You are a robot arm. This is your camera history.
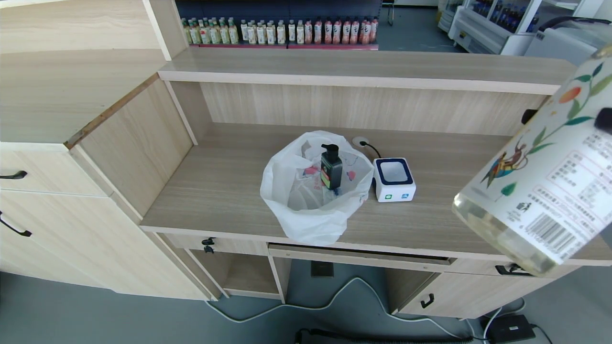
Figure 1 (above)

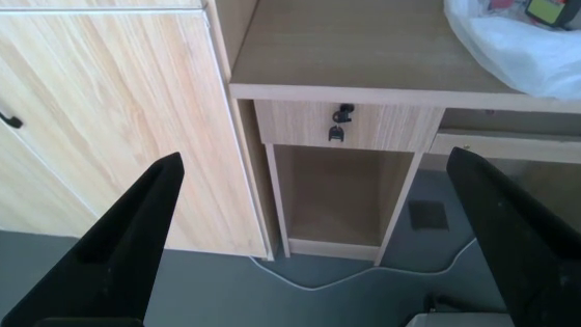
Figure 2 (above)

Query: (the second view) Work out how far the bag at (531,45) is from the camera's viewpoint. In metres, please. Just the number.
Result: 0.465
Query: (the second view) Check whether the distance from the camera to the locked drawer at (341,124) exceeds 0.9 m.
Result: nope
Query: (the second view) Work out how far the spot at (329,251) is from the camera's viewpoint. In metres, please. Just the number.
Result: 1.015
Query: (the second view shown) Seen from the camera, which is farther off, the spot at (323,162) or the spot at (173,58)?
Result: spot at (323,162)
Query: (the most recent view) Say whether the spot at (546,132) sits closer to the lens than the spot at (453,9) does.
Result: nope
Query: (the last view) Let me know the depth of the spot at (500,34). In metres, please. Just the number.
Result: 0.479
